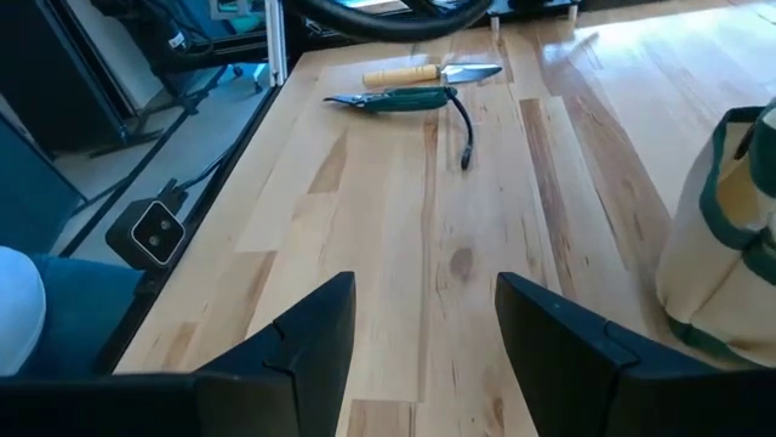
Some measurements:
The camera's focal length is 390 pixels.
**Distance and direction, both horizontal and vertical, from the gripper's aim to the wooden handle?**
0 centimetres left / 5 centimetres up

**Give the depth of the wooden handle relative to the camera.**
49 centimetres

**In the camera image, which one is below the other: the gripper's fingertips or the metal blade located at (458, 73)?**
The gripper's fingertips

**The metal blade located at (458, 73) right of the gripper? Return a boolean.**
True

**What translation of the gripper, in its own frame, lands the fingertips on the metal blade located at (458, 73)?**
7 centimetres right / 5 centimetres up / 43 centimetres forward

